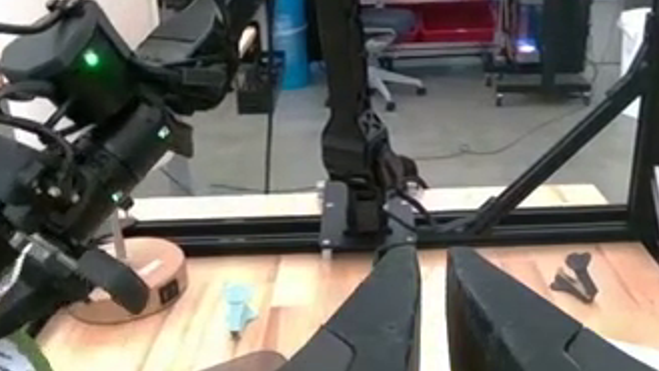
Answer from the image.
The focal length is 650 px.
- Depth reading at the spot at (335,305)?
- It's about 73.5 cm away.
- Between the spot at (613,253) and the spot at (65,215), which is at greater depth?
- The spot at (613,253) is further.
- Depth of the spot at (207,9) from the viewer?
- It's roughly 55.0 cm from the lens.
- Along the viewing direction, how far away is the spot at (531,115)?
- Approximately 374.6 cm.
- From where this photo was taken, how far away is the spot at (37,261)?
- I'd estimate 43.9 cm.
